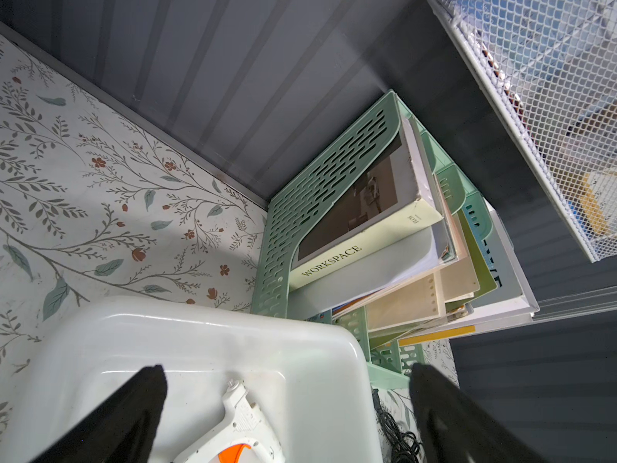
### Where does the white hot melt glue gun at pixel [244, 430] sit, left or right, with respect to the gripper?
Left.

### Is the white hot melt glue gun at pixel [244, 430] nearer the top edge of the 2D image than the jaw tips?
No.

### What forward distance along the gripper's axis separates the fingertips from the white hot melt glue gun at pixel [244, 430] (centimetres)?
10.5 cm.

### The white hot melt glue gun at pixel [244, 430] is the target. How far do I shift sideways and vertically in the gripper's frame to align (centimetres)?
4.5 cm to the left, then 23.3 cm down.

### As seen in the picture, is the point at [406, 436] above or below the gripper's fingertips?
Below.

